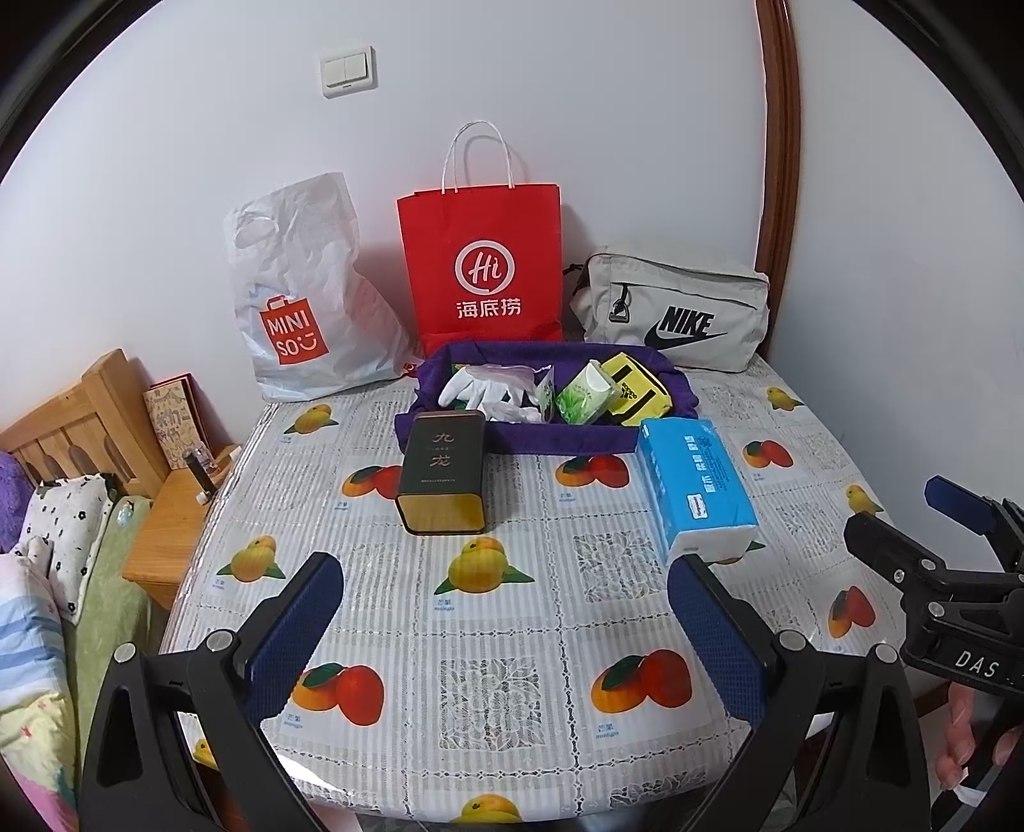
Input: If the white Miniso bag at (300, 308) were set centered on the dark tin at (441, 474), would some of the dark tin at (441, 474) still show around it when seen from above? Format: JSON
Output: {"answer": "no"}
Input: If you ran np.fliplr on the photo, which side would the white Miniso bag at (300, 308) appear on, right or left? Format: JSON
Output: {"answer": "right"}
